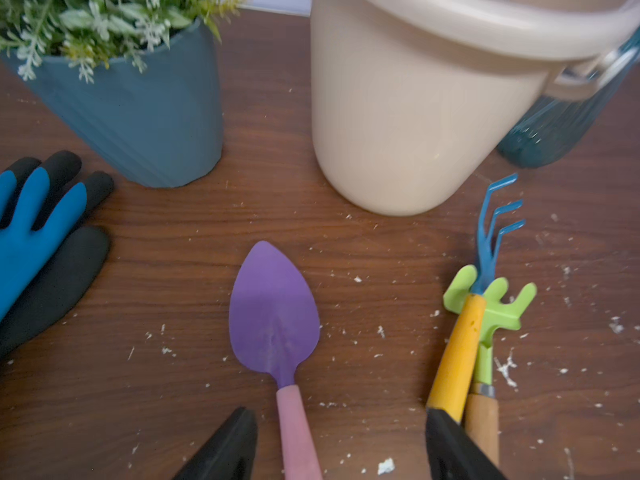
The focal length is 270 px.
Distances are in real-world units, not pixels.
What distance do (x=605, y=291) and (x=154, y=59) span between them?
45.7 cm

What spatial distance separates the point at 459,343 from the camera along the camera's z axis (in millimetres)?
210

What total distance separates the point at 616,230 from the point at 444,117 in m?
0.34

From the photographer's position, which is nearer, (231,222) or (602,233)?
(231,222)

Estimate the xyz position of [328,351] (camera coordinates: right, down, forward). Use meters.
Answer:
(0.008, 0.088, 0.221)

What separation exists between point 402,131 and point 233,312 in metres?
0.18

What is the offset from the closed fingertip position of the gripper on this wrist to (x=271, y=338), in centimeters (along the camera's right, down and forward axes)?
(-4.5, 2.0, 12.9)

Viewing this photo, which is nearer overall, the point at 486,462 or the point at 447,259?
the point at 486,462

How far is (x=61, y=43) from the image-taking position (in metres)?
0.16

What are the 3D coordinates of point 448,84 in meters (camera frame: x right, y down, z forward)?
(0.071, -0.079, 0.148)

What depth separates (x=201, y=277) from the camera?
0.787 feet

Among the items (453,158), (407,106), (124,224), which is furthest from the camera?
(124,224)

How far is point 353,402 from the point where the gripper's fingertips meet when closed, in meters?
0.13

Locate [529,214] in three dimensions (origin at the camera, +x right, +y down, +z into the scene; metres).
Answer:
(0.254, -0.028, 0.312)

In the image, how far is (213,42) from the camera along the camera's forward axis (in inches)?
8.42

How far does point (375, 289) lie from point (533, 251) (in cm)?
19.5

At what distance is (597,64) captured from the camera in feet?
0.45

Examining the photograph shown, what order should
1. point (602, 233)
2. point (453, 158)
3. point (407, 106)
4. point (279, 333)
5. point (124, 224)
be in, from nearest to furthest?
point (407, 106)
point (453, 158)
point (279, 333)
point (124, 224)
point (602, 233)

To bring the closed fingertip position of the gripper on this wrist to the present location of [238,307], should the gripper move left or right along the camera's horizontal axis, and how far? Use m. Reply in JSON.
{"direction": "left", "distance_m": 0.074}

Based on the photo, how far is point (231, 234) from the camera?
0.26 metres

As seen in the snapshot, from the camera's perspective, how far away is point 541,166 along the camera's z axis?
33.7 cm

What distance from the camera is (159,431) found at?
0.614 feet

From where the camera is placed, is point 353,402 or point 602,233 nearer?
point 353,402

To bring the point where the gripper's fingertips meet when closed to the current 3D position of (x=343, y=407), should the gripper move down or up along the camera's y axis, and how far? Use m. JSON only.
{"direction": "down", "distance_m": 0.067}

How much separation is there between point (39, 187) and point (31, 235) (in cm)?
3.8

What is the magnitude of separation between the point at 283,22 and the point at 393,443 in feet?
1.71

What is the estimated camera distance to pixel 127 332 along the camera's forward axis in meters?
0.21
